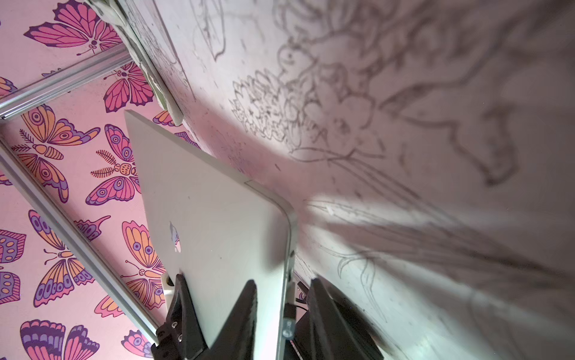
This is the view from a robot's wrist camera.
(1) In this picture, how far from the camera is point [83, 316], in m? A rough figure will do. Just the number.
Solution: 0.54
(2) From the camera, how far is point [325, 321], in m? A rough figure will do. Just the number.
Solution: 0.07
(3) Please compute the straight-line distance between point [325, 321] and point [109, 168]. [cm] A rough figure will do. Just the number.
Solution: 72
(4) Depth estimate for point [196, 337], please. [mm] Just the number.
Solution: 224
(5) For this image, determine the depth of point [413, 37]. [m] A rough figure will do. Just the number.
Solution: 0.03
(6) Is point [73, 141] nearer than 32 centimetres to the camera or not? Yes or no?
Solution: No.
